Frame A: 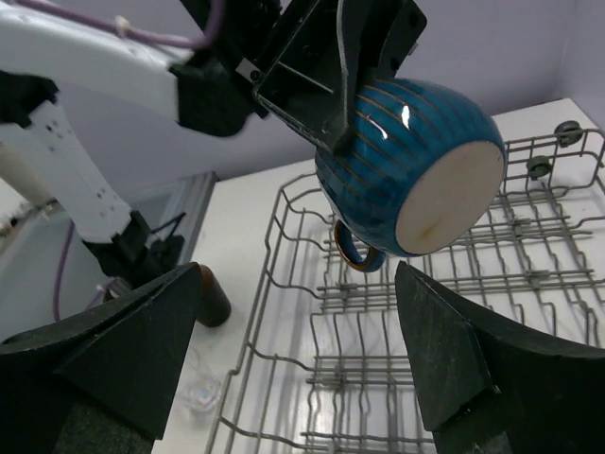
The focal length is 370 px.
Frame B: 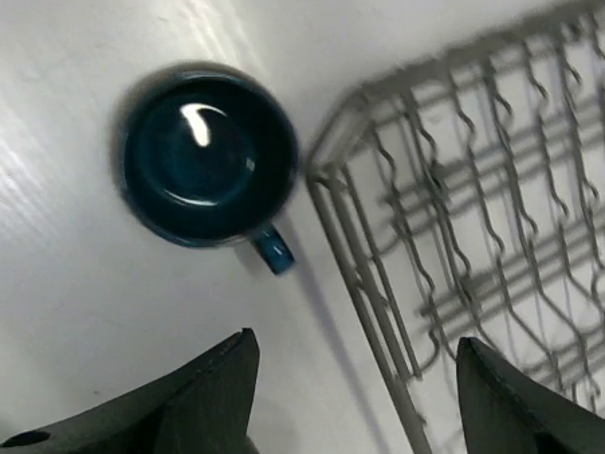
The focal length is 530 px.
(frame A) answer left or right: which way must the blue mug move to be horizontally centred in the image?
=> left
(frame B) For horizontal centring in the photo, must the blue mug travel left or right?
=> right
